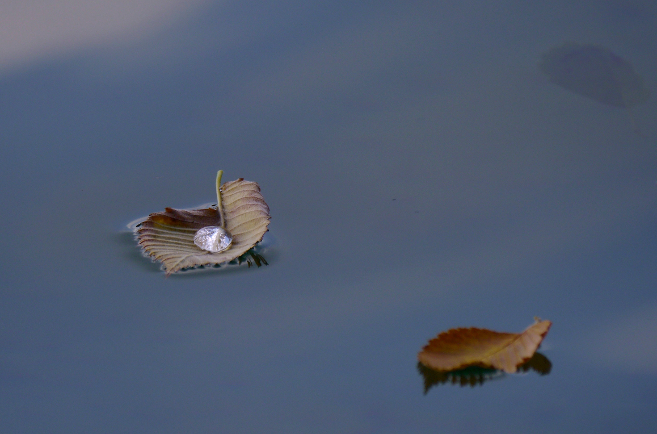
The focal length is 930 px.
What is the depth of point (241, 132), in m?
0.351
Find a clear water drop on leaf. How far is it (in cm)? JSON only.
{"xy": [213, 238], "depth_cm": 31.0}
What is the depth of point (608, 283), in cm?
29.6
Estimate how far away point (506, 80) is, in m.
0.366
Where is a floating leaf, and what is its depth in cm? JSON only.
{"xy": [207, 229], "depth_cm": 31.4}
